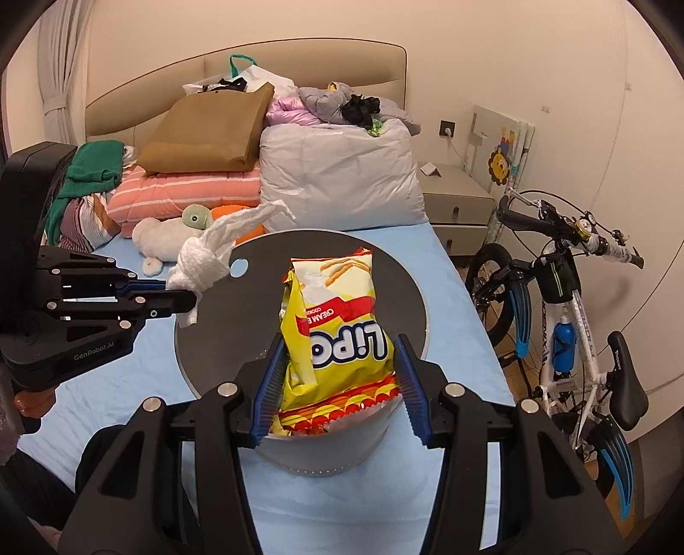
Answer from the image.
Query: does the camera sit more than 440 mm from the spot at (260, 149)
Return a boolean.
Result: True
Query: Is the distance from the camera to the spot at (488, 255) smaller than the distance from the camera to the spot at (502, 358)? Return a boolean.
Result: False
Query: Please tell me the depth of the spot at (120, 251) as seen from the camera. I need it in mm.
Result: Approximately 694 mm
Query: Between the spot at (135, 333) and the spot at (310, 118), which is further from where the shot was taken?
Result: The spot at (310, 118)
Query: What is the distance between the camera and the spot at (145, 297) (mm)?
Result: Approximately 133 mm
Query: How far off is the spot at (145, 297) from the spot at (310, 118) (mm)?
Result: Approximately 728 mm
